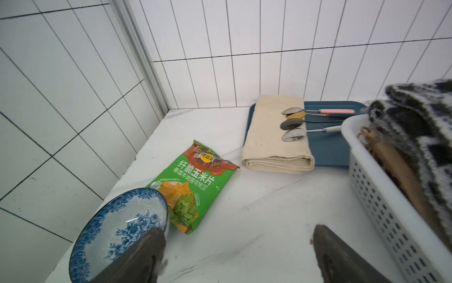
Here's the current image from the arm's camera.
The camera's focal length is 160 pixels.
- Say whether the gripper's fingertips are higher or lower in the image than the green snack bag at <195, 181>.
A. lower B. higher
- A
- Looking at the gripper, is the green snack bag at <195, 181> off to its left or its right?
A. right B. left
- B
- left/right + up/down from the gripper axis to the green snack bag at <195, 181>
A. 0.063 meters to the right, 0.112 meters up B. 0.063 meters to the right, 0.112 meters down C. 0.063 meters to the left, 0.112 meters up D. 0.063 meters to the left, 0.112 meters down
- D
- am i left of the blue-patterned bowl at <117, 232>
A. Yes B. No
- B
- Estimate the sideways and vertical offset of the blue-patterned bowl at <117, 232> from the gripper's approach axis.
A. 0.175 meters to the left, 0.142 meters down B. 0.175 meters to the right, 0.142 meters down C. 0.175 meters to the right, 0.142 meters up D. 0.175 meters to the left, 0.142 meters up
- A
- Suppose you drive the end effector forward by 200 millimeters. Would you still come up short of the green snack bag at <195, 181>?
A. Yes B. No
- B
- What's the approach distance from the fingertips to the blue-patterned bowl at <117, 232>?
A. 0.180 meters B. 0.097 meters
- B
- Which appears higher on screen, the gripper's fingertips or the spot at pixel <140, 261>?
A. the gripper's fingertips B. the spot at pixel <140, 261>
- A
